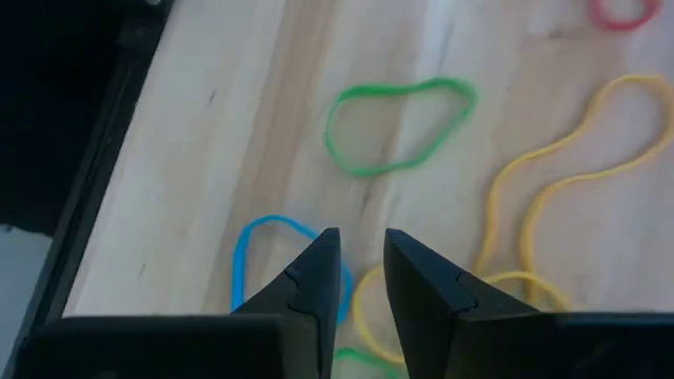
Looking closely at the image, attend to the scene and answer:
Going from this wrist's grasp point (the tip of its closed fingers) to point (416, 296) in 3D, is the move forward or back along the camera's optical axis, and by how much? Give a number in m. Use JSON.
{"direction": "back", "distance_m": 0.030}

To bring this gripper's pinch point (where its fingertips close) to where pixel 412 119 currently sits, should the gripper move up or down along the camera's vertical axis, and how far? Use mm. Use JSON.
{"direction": "up", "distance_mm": 51}

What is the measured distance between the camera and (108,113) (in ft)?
0.61

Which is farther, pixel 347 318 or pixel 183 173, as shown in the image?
pixel 183 173

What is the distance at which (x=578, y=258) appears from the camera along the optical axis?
140 mm

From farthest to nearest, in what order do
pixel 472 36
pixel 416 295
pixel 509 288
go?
pixel 472 36 → pixel 509 288 → pixel 416 295

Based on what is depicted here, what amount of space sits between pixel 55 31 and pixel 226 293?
188mm

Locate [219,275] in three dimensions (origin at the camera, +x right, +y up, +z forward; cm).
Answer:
(-5.5, -4.1, 16.2)

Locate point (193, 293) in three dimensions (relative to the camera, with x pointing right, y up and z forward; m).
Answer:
(-0.068, -0.050, 0.162)

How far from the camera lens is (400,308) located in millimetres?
90

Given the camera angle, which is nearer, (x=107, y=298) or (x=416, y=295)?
(x=416, y=295)

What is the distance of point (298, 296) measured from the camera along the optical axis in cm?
6.4

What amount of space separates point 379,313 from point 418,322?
2.92 inches

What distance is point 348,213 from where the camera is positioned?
0.16 meters

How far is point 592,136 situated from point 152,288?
21.3cm

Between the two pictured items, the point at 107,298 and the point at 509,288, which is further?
the point at 107,298

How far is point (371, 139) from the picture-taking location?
162 mm

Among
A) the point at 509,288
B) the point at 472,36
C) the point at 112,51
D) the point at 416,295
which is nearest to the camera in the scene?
the point at 416,295

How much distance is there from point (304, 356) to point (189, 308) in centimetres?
13.9

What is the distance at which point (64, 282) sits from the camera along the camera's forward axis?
0.17 metres

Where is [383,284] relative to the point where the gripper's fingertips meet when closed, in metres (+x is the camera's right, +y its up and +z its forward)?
(0.010, -0.023, 0.041)

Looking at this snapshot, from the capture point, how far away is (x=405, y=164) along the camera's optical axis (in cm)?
15.7

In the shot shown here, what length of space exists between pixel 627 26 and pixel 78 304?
0.955 ft

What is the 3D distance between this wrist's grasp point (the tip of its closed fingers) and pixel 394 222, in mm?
47

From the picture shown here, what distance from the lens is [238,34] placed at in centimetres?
18.2

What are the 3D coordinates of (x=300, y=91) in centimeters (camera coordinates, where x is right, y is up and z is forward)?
(-1.8, 4.9, 17.1)

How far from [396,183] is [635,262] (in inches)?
3.94
